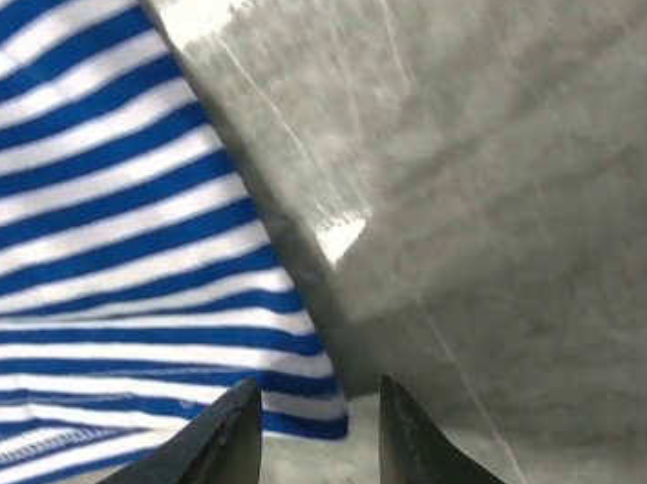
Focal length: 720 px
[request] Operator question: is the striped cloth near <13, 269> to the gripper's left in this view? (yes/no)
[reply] Yes.
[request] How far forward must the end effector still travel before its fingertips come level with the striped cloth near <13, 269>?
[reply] That'd be 2.3 centimeters.
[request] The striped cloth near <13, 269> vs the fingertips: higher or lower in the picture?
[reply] The striped cloth near <13, 269> is higher in the picture.
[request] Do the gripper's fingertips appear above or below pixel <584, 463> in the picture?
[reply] In the picture, the gripper's fingertips are above pixel <584, 463>.
